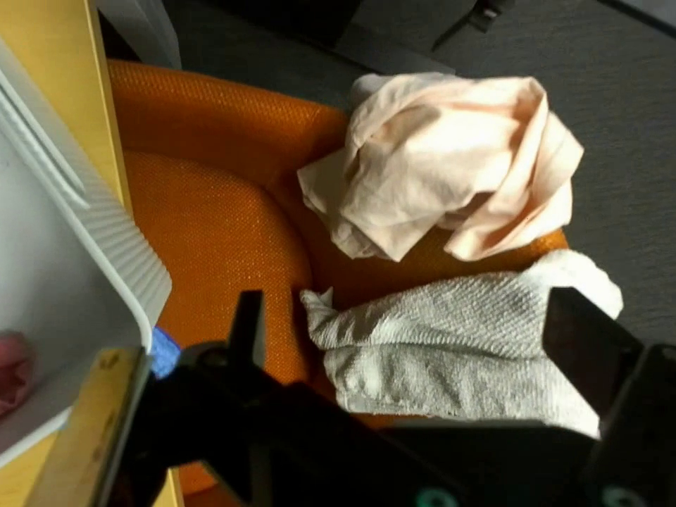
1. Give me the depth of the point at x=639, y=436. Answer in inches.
3.2 inches
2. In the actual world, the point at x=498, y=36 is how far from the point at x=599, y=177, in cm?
42.6 centimetres
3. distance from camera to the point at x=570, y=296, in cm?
14.7 centimetres
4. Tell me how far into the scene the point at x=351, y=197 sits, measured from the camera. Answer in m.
0.435 metres
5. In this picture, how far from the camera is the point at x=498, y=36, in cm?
120.0 centimetres
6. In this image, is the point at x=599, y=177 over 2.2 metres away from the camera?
No
